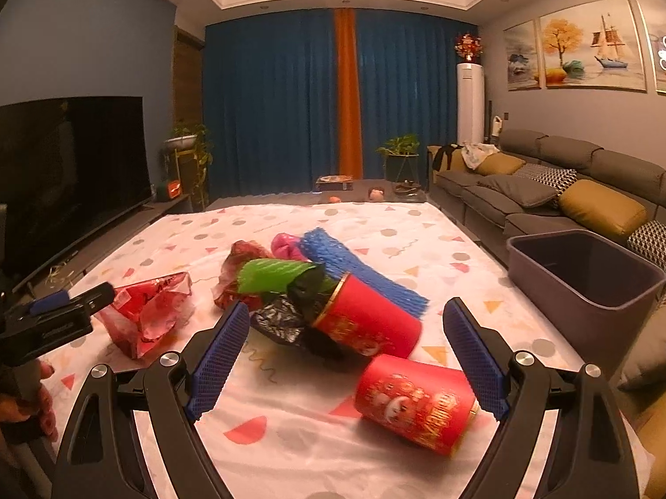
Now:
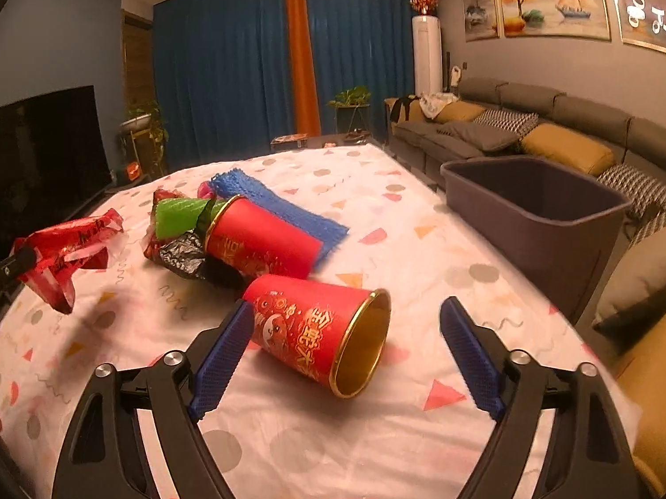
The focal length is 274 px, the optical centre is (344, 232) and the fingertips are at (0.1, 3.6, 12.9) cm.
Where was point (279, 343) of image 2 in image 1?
[405, 420]
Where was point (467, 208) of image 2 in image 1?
[530, 285]
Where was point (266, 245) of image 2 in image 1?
[378, 326]
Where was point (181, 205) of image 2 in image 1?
[274, 267]
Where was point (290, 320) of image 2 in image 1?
[419, 403]
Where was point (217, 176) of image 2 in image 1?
[306, 237]
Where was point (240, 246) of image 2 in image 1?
[354, 327]
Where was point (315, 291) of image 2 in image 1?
[428, 373]
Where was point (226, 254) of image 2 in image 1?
[338, 331]
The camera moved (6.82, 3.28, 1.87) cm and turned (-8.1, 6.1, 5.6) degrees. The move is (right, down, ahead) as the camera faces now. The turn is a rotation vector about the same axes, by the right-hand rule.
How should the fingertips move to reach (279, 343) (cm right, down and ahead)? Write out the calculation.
Same point in image 1: (405, 420)
Lens distortion: too large to triangulate
Depth ~ 13.9 cm
Right of the camera ~ -3.6 cm
Down from the camera ~ 6.1 cm
From the fingertips = (right, down, depth) - fingertips = (-3.6, 6.1, 13.9) - (0.1, 3.6, 12.9) = (-3.7, 2.5, 1.0) cm
Between the fingers? no
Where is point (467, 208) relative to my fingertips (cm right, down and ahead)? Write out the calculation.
Same point in image 1: (530, 285)
Lens distortion: too large to triangulate
Depth ~ 31.2 cm
Right of the camera ~ 15.1 cm
Down from the camera ~ -3.1 cm
From the fingertips = (right, down, depth) - fingertips = (15.1, -3.1, 31.2) - (0.1, 3.6, 12.9) = (15.0, -6.7, 18.3) cm
Between the fingers? no
